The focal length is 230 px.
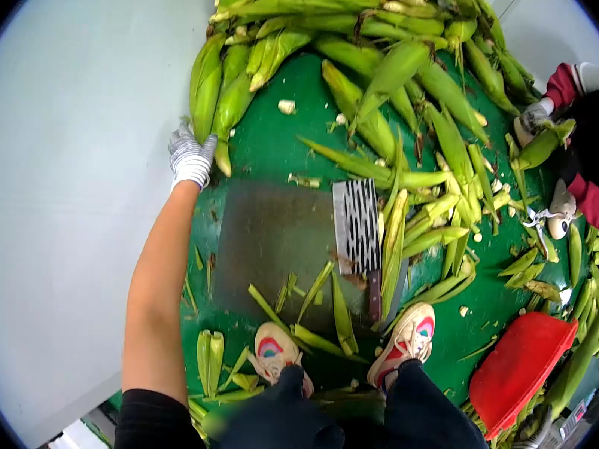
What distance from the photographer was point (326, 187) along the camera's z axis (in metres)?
0.502

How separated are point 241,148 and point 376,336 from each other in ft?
1.844

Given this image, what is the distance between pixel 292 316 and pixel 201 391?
41.7cm

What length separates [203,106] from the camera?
1.384ft

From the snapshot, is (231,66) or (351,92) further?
(231,66)

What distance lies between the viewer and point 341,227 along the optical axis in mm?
480

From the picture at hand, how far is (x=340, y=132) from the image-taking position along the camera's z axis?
1.667ft

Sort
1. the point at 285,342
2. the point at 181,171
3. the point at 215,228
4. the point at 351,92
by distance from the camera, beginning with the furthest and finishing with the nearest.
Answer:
the point at 215,228 > the point at 285,342 > the point at 351,92 > the point at 181,171

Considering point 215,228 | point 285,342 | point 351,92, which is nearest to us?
point 351,92

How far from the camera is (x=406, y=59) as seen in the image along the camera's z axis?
0.346 m

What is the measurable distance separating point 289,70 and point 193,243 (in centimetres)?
51.8

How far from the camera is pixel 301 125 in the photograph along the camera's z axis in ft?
1.683

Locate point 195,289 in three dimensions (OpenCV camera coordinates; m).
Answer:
(-0.265, 0.164, 0.527)

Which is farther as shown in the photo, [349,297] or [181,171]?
[349,297]

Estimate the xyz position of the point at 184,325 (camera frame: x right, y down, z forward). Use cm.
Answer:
(-31.3, 27.6, 53.0)

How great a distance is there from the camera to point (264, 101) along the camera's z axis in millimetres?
522

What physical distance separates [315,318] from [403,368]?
8.89 inches

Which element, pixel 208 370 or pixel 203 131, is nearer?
pixel 203 131

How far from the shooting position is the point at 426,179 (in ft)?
1.496

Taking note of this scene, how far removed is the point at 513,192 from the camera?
472 millimetres

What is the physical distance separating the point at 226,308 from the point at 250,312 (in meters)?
0.061

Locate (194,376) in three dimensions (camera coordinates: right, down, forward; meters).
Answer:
(-0.311, 0.451, 0.521)

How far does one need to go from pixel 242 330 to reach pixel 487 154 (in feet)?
2.747
